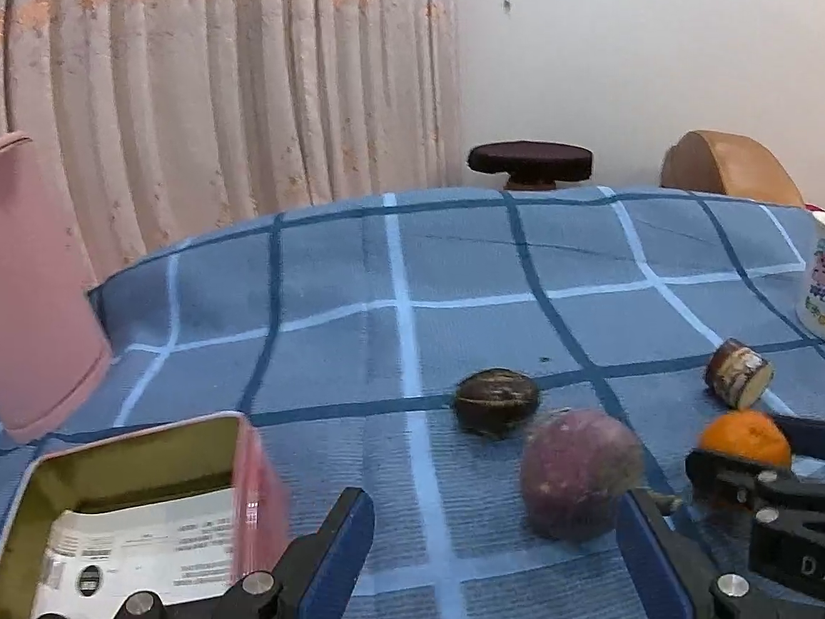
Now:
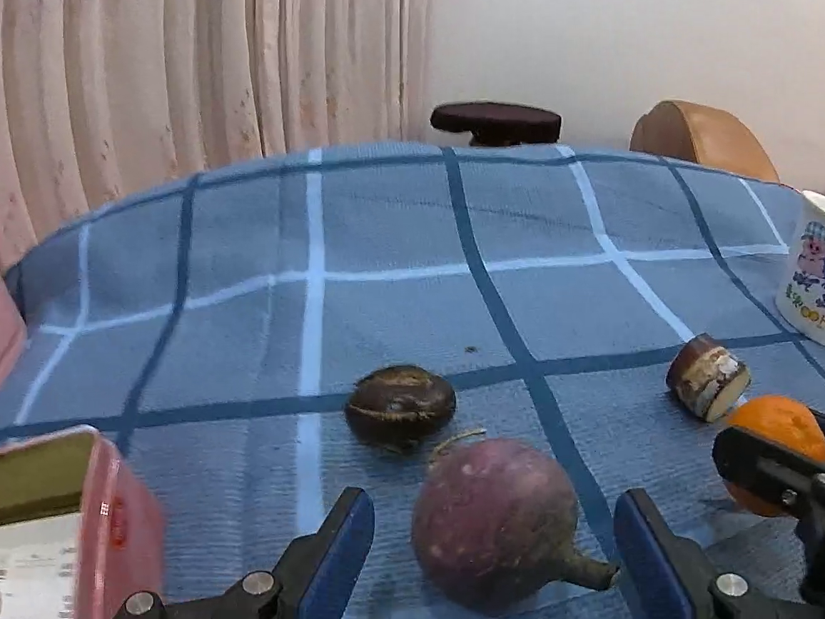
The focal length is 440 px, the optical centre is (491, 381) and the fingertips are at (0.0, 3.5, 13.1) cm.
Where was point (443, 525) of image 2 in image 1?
[550, 467]
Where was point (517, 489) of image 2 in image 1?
[602, 439]
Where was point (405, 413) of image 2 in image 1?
[505, 401]
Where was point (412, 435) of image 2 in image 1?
[510, 419]
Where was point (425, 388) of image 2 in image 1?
[518, 383]
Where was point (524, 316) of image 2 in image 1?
[584, 333]
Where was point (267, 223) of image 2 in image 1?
[353, 258]
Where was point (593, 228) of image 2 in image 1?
[635, 258]
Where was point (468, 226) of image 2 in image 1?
[529, 260]
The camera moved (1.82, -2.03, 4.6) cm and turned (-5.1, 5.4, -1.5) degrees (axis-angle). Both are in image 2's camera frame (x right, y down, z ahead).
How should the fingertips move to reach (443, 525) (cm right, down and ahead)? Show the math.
Same point in image 1: (550, 467)
Lens distortion: small
Without the rotation = (550, 467) rotated by (5.1, -5.4, 1.5) degrees = (506, 427)
Parallax in y = 427 − 525 = -98 px
Pixels from centre = 427 − 381 = 46 px
Depth = (focal length × move down − pixels from centre × move ahead) ÷ parallax = (440 × (-2.03) − 46 × 4.6) ÷ (-98) = (-893.2 − 211.6) ÷ (-98) = -1104.8 ÷ (-98) = 11.3 cm
Right of the camera ≈ -1.3 cm
Down from the camera ≈ 3.8 cm
Offset = (right, down, depth) − fingertips = (-1.3, 3.8, 11.3) − (0.0, 3.5, 13.1) = (-1.3, 0.3, -1.8) cm
Between the fingers? yes
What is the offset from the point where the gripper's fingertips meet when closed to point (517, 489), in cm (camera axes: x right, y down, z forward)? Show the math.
Same point in image 1: (602, 439)
Lens distortion: small
Without the rotation = (602, 439) rotated by (5.1, -5.4, 1.5) degrees = (557, 401)
Parallax in y = 401 − 489 = -88 px
Pixels from centre = 401 − 381 = 20 px
Depth = (focal length × move down − pixels from centre × move ahead) ÷ parallax = (440 × (-2.03) − 20 × 4.6) ÷ (-88) = (-893.2 − 92) ÷ (-88) = -985.2 ÷ (-88) = 11.2 cm
Right of the camera = (x − centre x) × depth ÷ focal length = (517 − 491) × 11.2 ÷ 440 = 0.7 cm
Down from the camera = (y − centre y) × depth ÷ focal length = (489 − 381) × 11.2 ÷ 440 = 2.7 cm
Offset = (right, down, depth) − fingertips = (0.7, 2.7, 11.2) − (0.0, 3.5, 13.1) = (0.7, -0.8, -1.9) cm
Between the fingers? maybe
